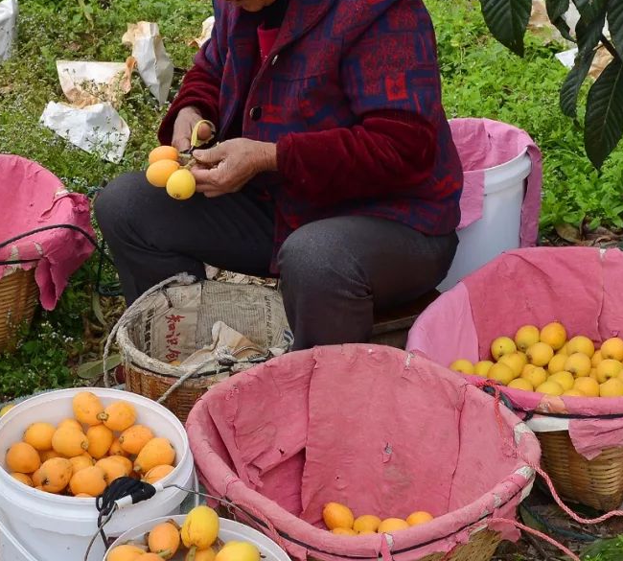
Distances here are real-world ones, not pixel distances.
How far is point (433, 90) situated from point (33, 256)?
46.0 inches

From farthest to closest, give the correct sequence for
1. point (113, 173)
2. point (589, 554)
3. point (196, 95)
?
point (113, 173), point (196, 95), point (589, 554)

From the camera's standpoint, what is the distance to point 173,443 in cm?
226

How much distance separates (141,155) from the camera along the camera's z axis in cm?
406

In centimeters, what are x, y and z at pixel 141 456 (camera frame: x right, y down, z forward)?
(-35, 36, 220)

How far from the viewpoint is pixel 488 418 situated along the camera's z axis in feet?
7.87

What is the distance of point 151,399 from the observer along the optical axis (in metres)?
2.61

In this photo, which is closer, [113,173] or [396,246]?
[396,246]

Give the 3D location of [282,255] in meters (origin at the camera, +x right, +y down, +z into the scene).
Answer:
(-0.07, -0.06, 2.63)

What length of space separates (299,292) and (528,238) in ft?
3.44

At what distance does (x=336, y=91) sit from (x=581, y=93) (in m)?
1.81

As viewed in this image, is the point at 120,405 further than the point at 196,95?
No

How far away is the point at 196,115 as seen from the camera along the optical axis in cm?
294

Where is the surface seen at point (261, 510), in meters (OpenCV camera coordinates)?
(-0.10, 0.44, 2.03)

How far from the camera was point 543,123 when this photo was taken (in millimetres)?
4045

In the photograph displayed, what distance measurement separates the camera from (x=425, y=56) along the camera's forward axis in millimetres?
2591

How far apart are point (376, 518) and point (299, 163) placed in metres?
0.85

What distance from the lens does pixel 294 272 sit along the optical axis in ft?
8.47

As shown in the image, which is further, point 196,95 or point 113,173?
point 113,173

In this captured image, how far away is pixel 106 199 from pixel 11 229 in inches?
22.7

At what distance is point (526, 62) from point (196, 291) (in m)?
2.13

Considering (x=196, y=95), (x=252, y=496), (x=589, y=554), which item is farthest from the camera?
(x=196, y=95)

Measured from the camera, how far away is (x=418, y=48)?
2580 millimetres
